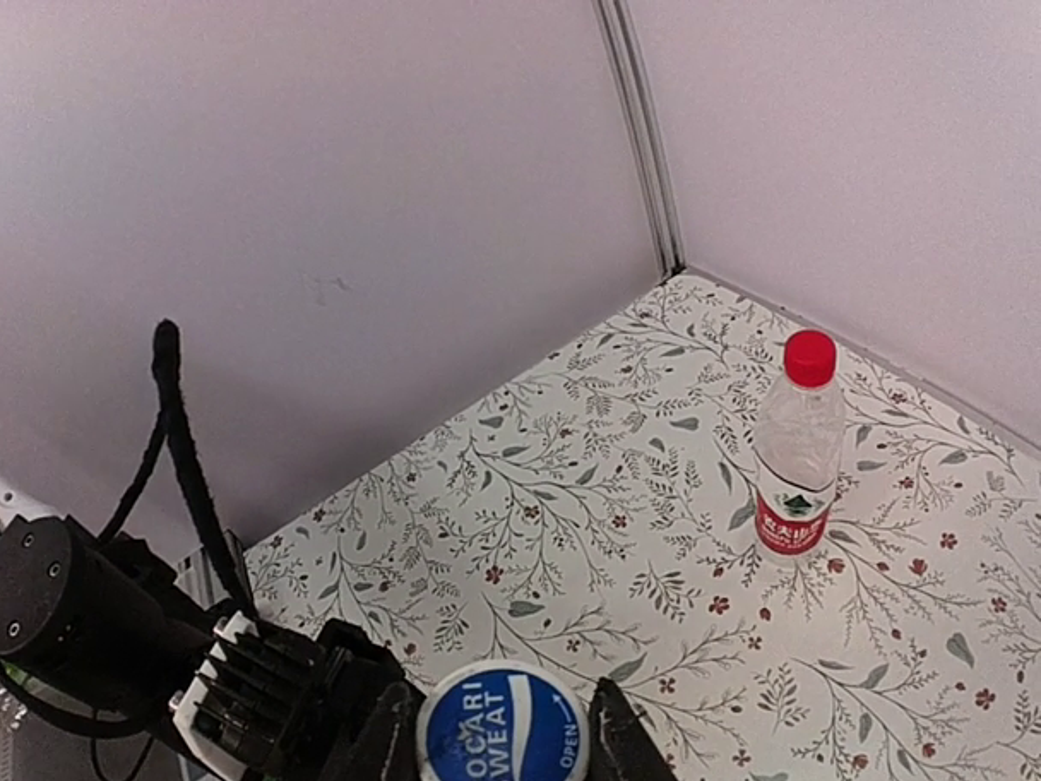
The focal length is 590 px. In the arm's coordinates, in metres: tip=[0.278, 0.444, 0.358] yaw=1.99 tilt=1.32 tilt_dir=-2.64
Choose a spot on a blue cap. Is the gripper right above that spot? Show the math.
Blue cap: pixel (502, 728)
Where the gripper would land: below the picture
Error right in the picture ≈ 0.004 m
Error up in the picture ≈ -0.008 m (measured parallel to the ground, though from here the point appears above the landing spot)
Picture right, in the arm's axes = (cos(yaw), sin(yaw)) = (cos(1.99), sin(1.99)) = (-0.407, 0.913)
Picture up, in the arm's axes = (-sin(yaw), cos(yaw)) = (-0.913, -0.407)
Move = error right * picture right + error up * picture up = 0.004 * (-0.407, 0.913) + (-0.008) * (-0.913, -0.407) = (0.006, 0.007) m
New position = tip + move = (0.278, 0.444) + (0.006, 0.007) = (0.284, 0.451) m
Length of the move = sqrt(0.006^2 + 0.007^2) = 0.009 m
Lined up (within 0.02 m)? 0.009 < 0.02, so yes
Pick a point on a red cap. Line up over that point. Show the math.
Red cap: pixel (810, 350)
Where the gripper would land: below the picture
Error right in the picture ≈ 0.146 m
Error up in the picture ≈ 0.207 m
Picture right, in the arm's axes = (cos(yaw), sin(yaw)) = (cos(1.99), sin(1.99)) = (-0.407, 0.913)
Picture up, in the arm's axes = (-sin(yaw), cos(yaw)) = (-0.913, -0.407)
Move = error right * picture right + error up * picture up = 0.146 * (-0.407, 0.913) + 0.207 * (-0.913, -0.407) = (-0.248, 0.049) m
New position = tip + move = (0.278, 0.444) + (-0.248, 0.049) = (0.030, 0.493) m
Length of the move = sqrt((-0.248)^2 + 0.049^2) = 0.253 m
Lined up to begin with (within 0.02 m)? 0.253 >= 0.02, so no
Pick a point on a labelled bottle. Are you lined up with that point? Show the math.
Labelled bottle: pixel (803, 411)
Where the gripper would land: below the picture
Error right in the picture ≈ 0.139 m
Error up in the picture ≈ 0.201 m
Picture right, in the arm's axes = (cos(yaw), sin(yaw)) = (cos(1.99), sin(1.99)) = (-0.407, 0.913)
Picture up, in the arm's axes = (-sin(yaw), cos(yaw)) = (-0.913, -0.407)
Move = error right * picture right + error up * picture up = 0.139 * (-0.407, 0.913) + 0.201 * (-0.913, -0.407) = (-0.240, 0.045) m
New position = tip + move = (0.278, 0.444) + (-0.240, 0.045) = (0.038, 0.489) m
Length of the move = sqrt((-0.240)^2 + 0.045^2) = 0.244 m
Lined up (within 0.02 m)? 0.244 >= 0.02, so no
